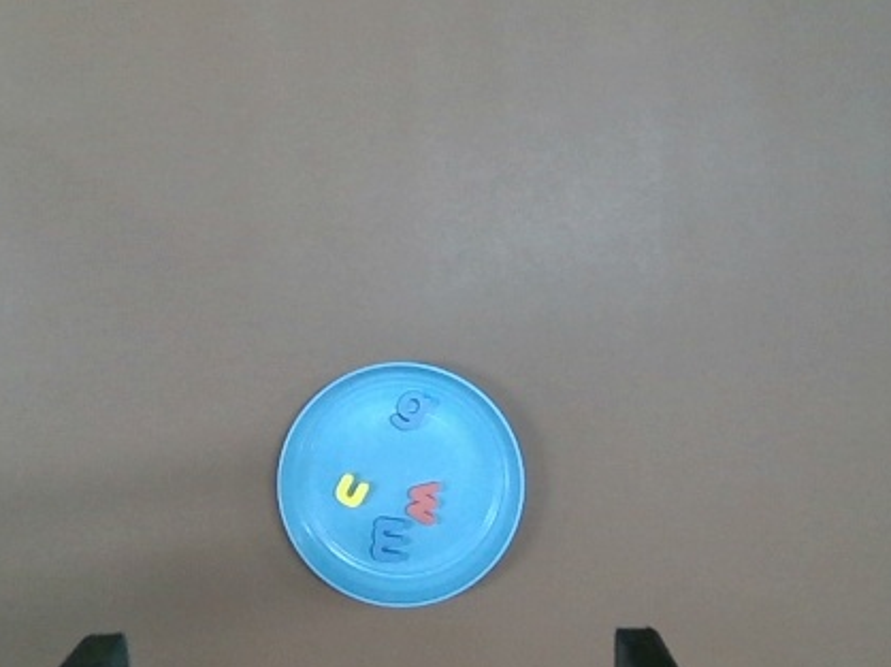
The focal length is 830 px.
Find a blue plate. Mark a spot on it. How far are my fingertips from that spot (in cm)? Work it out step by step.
Where the fingertips would meet: pixel (374, 642), depth: about 16.4 cm
Blue plate: pixel (403, 465), depth: about 68.0 cm
Ahead = object depth - fingertip depth = 68.0 - 16.4 = 51.6 cm
Right of the fingertips: about -0.9 cm
Down from the fingertips: about 4.2 cm
Distance = sqrt(ahead^2 + right^2 + down^2) = sqrt(51.6^2 + (-0.9)^2 + 4.2^2) = 51.8 cm
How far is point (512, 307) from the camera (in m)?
0.679
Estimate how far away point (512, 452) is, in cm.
66.3
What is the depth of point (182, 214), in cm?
68.1
